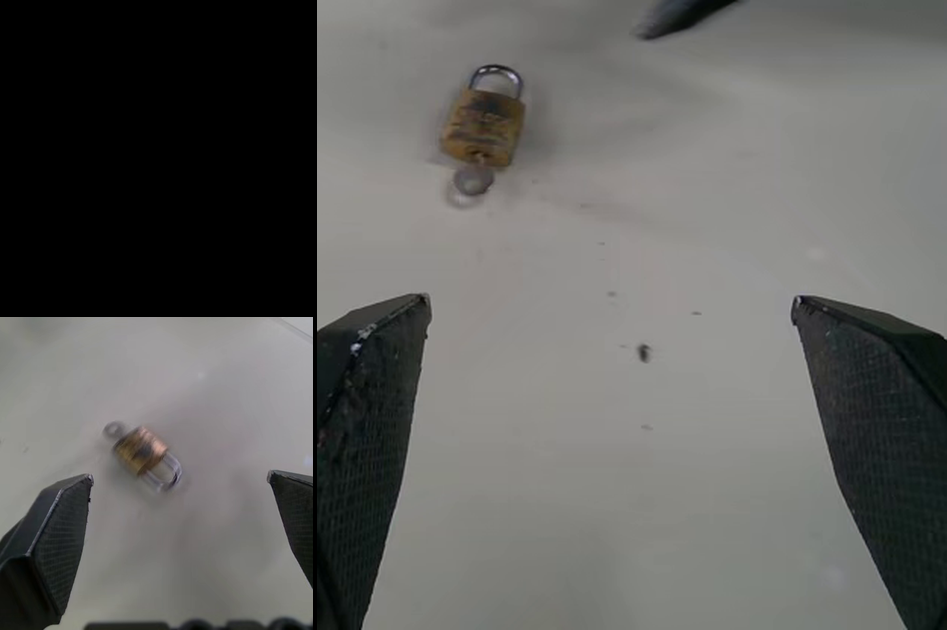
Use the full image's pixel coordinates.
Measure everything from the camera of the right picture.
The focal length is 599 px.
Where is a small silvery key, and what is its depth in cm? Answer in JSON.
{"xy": [472, 180], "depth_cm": 17.8}
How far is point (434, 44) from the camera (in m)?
0.20
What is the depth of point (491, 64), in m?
0.20
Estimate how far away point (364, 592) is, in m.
0.07
